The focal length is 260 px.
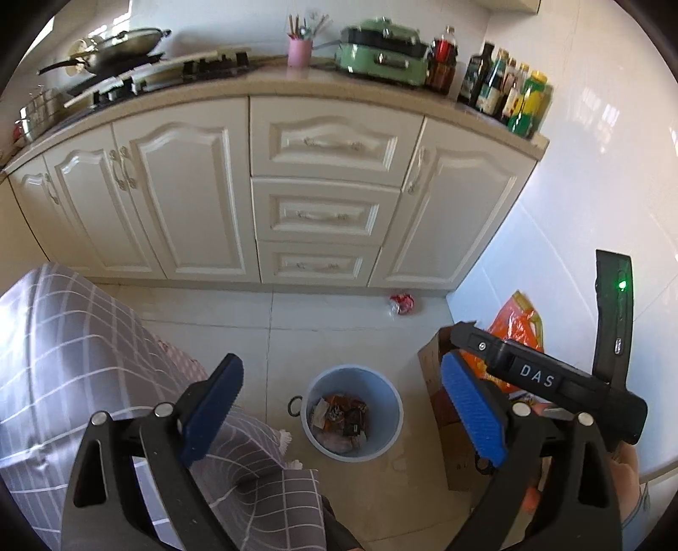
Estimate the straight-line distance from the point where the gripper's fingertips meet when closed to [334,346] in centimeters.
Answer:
83.1

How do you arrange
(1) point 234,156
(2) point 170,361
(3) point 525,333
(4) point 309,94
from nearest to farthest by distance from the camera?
(2) point 170,361
(4) point 309,94
(1) point 234,156
(3) point 525,333

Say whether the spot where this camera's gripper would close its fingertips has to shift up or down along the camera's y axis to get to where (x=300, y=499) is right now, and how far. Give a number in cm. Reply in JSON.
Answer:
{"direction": "down", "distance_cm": 19.8}

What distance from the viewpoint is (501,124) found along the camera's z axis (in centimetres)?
55.6

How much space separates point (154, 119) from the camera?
0.416m

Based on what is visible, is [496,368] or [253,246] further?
[253,246]

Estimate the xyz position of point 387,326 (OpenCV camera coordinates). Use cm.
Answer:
(18.6, 17.2, 102.2)

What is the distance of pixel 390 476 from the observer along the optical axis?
66.3 centimetres

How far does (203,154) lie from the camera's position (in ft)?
1.731

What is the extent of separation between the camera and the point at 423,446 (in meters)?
0.740

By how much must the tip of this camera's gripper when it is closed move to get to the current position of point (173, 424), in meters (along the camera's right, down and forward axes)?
(-0.053, 0.010, -0.069)

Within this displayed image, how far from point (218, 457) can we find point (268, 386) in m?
0.688

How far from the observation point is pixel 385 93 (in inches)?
17.88

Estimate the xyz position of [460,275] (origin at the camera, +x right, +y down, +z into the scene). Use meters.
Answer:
(0.497, -0.034, 1.005)

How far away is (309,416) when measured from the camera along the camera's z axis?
67.5 centimetres

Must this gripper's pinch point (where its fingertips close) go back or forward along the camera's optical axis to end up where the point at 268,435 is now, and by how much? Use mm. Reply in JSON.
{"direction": "forward", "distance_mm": 167}

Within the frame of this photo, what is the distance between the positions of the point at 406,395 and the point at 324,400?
1.027 ft

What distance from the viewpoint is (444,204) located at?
0.716 meters

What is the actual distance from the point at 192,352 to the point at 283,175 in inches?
27.15

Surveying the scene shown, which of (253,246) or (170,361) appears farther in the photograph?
(253,246)

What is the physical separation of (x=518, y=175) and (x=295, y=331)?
939 mm

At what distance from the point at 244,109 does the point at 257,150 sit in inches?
4.39

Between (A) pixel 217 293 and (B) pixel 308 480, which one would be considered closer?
(B) pixel 308 480

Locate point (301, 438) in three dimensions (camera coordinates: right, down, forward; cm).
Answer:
(-12.4, 48.9, 71.4)

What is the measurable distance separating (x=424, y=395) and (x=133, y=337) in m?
0.909

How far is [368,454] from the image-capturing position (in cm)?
50.8

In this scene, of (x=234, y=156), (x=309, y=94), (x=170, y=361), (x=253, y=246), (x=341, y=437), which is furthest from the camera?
(x=253, y=246)
